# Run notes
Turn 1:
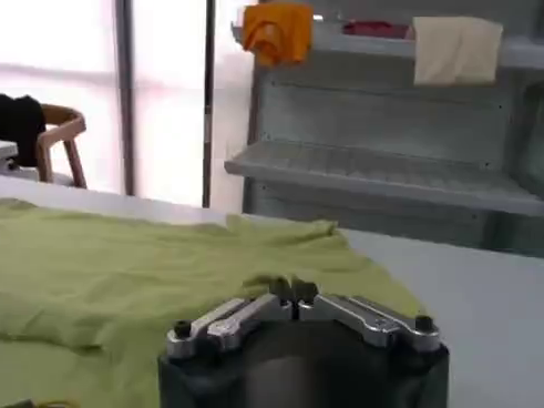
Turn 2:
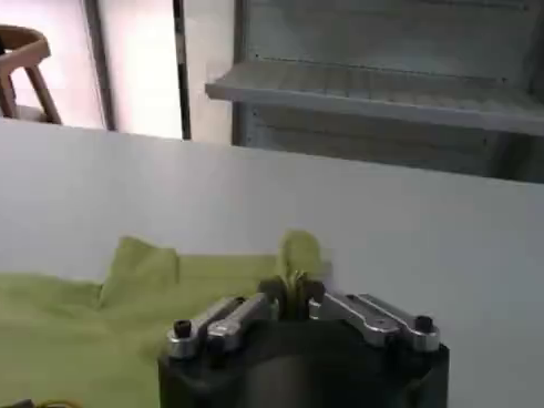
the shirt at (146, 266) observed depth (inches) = 9.4
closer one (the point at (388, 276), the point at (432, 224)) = point at (388, 276)
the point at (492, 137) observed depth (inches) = 46.9
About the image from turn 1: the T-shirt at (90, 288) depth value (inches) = 13.0
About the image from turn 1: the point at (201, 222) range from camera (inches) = 19.6
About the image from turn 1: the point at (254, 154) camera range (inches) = 46.1
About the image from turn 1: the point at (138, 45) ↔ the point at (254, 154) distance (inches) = 36.5
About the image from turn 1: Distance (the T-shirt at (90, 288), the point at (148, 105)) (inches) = 62.0
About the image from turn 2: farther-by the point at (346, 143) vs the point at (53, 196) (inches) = 38.7
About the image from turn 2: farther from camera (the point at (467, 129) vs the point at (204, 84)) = point at (467, 129)
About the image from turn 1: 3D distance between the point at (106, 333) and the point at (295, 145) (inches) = 45.0
